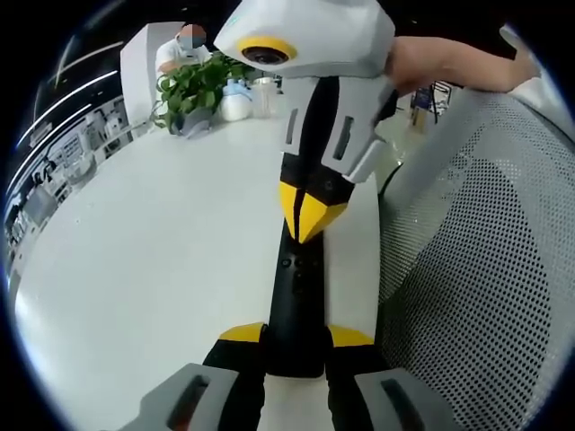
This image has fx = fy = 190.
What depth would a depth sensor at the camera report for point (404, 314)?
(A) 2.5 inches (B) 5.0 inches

B

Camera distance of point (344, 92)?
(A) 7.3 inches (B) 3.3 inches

B

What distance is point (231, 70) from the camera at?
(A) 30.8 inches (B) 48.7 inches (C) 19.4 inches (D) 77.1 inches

C

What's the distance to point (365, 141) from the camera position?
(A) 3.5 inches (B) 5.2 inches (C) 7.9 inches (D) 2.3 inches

A

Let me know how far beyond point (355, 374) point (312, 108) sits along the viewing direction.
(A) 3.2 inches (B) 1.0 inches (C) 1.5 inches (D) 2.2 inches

D

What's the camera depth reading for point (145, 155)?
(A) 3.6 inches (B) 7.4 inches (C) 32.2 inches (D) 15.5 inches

D

